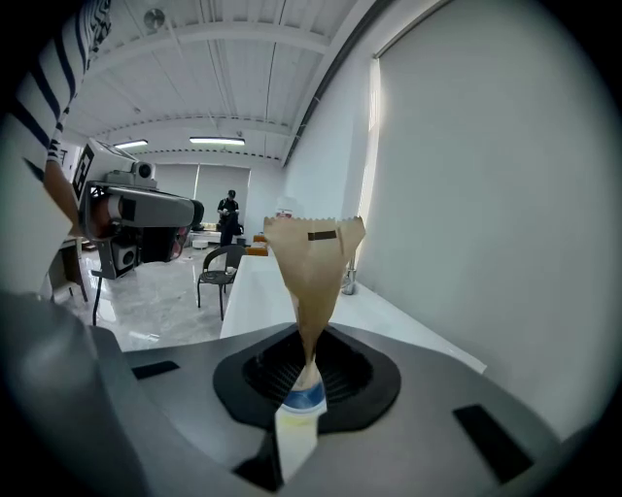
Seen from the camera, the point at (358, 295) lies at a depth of 572 mm.
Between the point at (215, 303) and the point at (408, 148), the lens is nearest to the point at (408, 148).
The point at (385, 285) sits 646 mm from the camera.
